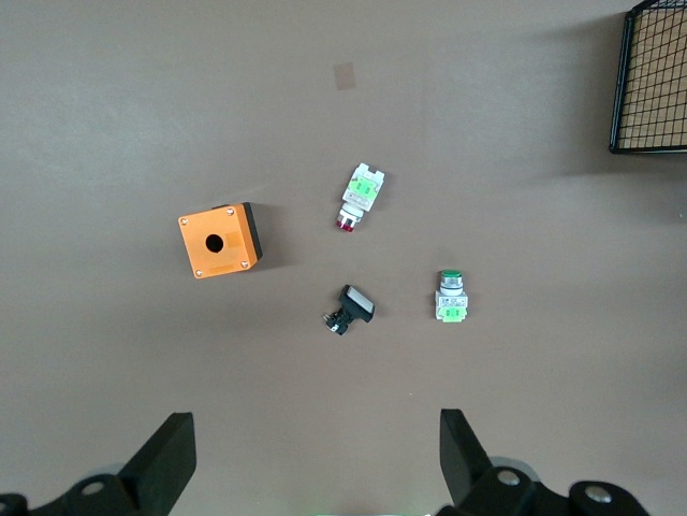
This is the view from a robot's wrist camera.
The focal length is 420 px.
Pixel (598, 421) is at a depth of 23.3 inches.
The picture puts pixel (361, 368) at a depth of 23.2 inches.
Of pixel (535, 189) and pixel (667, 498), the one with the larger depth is pixel (667, 498).
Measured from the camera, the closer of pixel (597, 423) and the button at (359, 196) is the button at (359, 196).
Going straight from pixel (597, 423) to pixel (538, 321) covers 7.2 inches.
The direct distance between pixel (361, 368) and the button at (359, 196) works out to 9.6 inches.
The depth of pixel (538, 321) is 22.1 inches.
